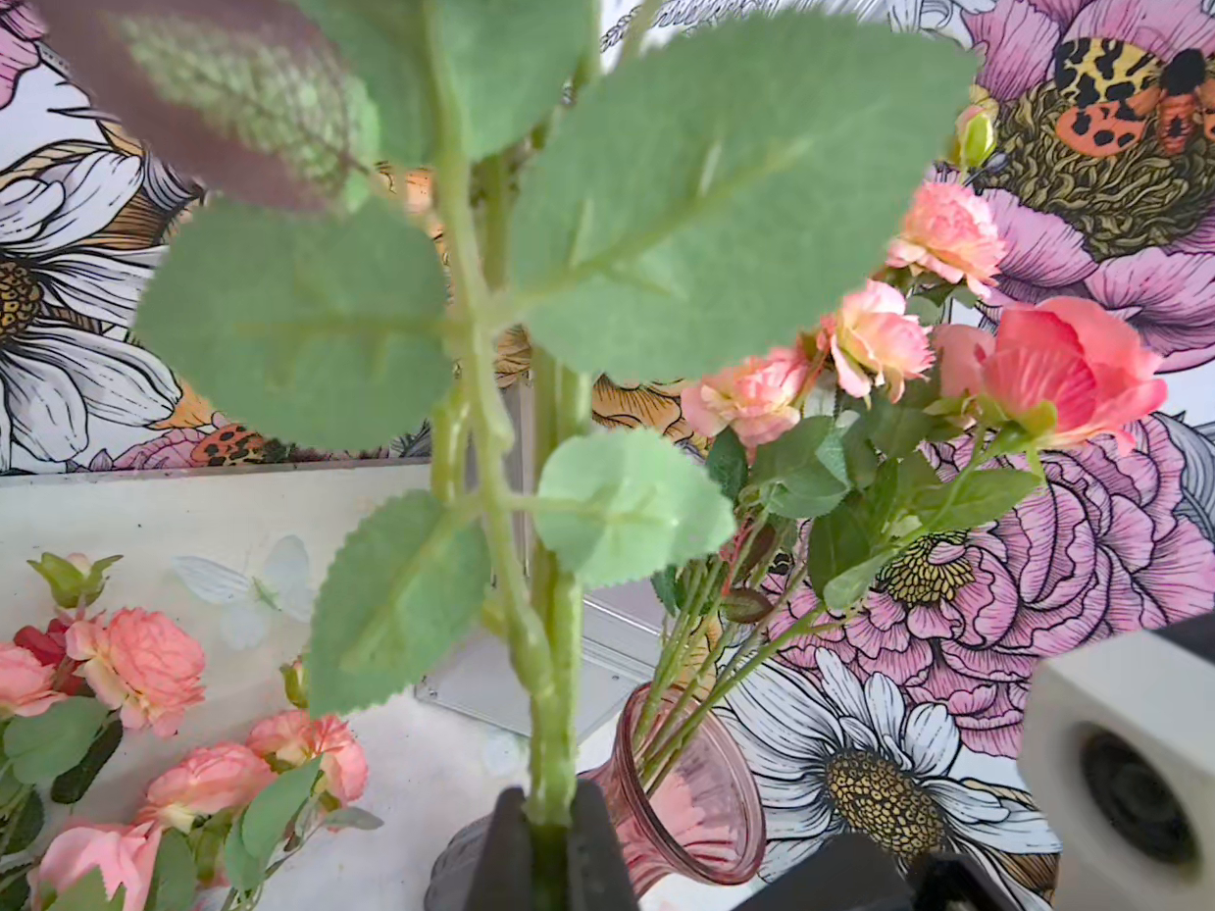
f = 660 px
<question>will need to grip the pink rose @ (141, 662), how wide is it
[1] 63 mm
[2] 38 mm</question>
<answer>[1] 63 mm</answer>
